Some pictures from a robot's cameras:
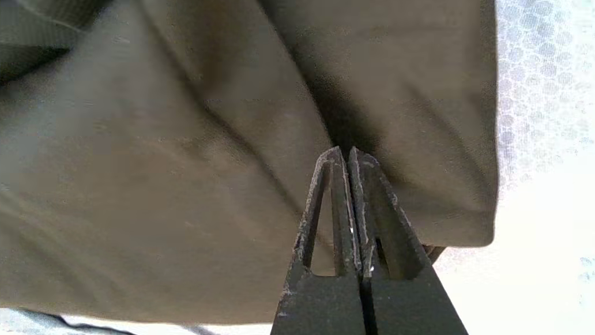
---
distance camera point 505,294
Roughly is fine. 0.22 m
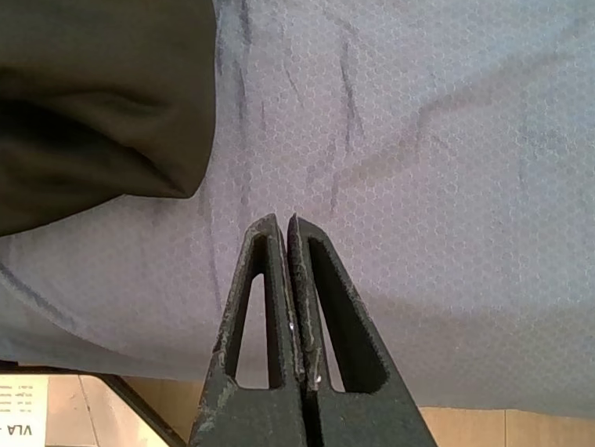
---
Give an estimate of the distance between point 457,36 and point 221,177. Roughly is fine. 0.20 m
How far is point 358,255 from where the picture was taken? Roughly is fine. 0.33 m
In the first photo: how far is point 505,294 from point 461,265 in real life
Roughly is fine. 0.03 m
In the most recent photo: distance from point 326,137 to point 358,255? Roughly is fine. 0.08 m
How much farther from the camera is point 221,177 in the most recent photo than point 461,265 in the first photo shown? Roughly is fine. 0.12 m
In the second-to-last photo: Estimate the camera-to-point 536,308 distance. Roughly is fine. 0.22 m
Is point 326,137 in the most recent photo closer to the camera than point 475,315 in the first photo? no
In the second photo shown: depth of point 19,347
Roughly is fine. 0.33 m
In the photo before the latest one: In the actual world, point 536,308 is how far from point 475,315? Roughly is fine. 0.04 m
